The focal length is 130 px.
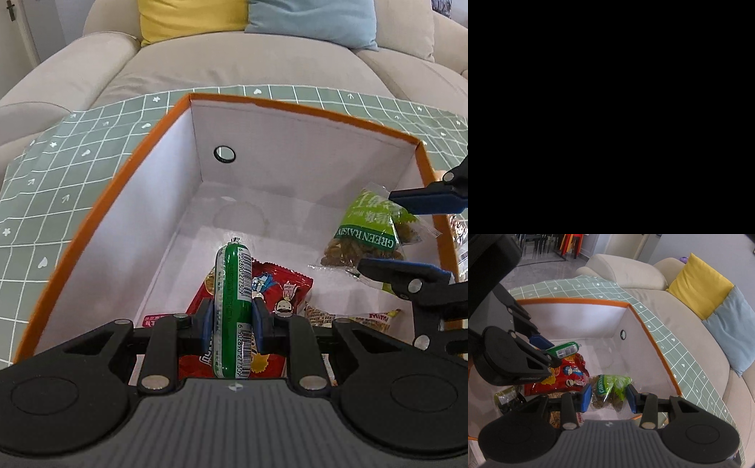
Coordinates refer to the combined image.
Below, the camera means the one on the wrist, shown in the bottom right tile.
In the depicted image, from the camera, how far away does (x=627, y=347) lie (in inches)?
11.77

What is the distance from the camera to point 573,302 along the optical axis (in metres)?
0.228

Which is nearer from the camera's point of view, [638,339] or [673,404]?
[673,404]

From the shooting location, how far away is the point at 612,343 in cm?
34.4

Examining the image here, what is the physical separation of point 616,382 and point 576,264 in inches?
84.95

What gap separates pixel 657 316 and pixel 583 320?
14.42 inches

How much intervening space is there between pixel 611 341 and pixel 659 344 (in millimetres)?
178

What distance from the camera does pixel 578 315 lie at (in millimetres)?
259

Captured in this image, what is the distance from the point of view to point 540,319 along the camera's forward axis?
230 mm

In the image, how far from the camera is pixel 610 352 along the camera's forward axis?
325 millimetres

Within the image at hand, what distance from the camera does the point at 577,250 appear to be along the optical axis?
1760 mm

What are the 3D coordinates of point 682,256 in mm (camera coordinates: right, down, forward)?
(690, -931, 864)

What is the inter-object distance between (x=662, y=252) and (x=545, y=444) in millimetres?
1591

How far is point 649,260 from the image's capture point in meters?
1.186

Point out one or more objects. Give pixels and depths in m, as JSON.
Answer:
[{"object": "green raisin bag", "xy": [611, 389], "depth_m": 0.136}, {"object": "red packet", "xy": [568, 376], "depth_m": 0.231}, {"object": "box", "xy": [575, 318], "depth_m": 0.263}]

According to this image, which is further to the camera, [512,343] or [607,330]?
[607,330]

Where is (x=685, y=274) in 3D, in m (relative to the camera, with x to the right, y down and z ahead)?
(0.548, -0.586, 0.726)

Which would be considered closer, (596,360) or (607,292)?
(596,360)
